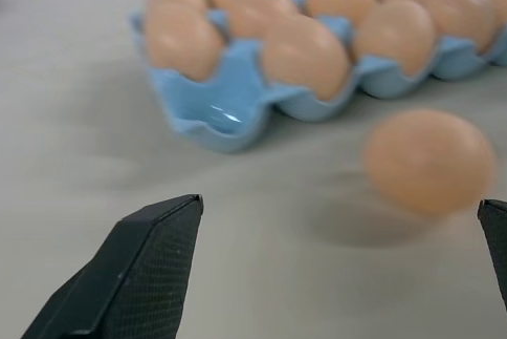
The real-world width of the egg at (x=303, y=53) is close to 4.7 cm.
Measured from the camera, the egg at (x=303, y=53) is 20.3 cm away.
